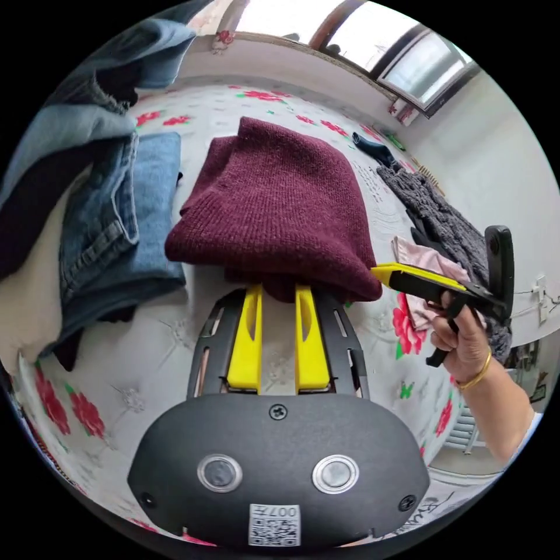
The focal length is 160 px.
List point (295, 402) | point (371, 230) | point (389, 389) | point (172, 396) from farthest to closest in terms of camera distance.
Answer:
point (371, 230) → point (389, 389) → point (172, 396) → point (295, 402)

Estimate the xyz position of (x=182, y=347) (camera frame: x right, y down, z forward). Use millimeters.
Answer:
(-127, 81, 177)

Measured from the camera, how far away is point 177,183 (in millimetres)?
235

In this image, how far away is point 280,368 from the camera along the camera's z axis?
0.646 feet

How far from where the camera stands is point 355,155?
0.481 m

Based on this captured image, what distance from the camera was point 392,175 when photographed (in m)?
0.492

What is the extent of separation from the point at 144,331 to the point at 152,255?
0.102 metres

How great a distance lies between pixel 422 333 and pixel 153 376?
1.736ft

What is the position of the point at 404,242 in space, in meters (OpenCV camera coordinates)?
(0.313, -0.106, 0.340)

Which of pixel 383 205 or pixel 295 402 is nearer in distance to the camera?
pixel 295 402

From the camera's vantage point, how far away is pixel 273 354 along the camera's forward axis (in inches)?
7.88

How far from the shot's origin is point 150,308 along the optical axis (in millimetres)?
178

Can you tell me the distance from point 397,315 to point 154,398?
44.3cm

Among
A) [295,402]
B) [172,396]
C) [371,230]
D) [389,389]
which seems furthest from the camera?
[371,230]

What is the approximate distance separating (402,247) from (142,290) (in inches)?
20.61

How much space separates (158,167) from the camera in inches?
6.65

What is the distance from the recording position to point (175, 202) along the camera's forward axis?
22.5cm

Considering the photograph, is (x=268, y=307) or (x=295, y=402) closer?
(x=295, y=402)

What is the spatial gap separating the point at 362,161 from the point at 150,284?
2.417 feet

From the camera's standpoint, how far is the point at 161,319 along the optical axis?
0.588 feet

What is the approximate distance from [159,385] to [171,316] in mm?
97

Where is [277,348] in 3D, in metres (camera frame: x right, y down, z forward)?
(-0.006, 0.084, 0.204)

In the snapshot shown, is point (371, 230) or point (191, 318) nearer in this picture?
point (191, 318)
